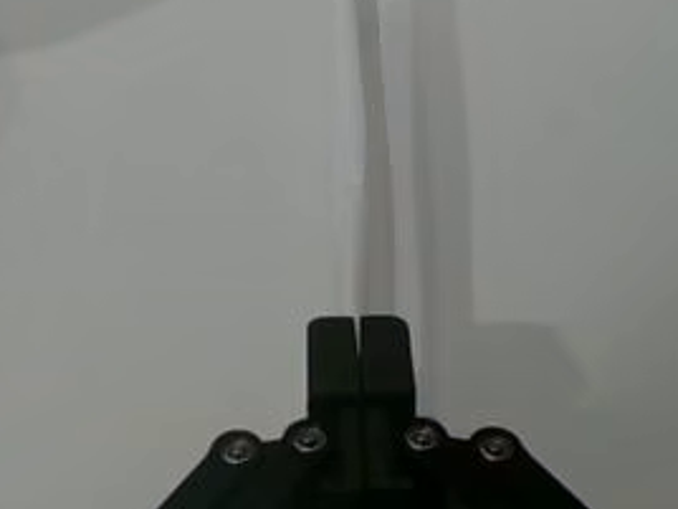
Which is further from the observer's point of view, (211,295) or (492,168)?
(492,168)

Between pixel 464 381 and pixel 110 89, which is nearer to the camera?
pixel 464 381

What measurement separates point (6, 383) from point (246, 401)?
0.046m

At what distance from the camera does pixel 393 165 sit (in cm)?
23.9

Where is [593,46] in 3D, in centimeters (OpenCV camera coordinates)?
(7.0, -5.8, 27.5)

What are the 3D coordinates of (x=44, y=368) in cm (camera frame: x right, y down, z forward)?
(-5.7, 2.2, 19.6)

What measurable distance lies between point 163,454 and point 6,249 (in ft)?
0.205

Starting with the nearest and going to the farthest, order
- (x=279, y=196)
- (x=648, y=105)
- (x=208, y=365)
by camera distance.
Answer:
(x=208, y=365)
(x=279, y=196)
(x=648, y=105)

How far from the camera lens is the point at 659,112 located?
257mm

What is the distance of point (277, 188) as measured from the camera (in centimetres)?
23.2

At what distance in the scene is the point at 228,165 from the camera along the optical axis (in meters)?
0.236

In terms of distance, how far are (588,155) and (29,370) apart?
0.138 metres

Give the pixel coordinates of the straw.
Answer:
(357, 112)

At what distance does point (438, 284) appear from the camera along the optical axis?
0.704 ft

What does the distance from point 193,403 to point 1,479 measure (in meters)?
0.037

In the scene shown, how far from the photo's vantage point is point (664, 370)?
20.3 centimetres

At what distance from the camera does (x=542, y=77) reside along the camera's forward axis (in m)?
0.265

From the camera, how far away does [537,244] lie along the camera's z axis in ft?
0.735
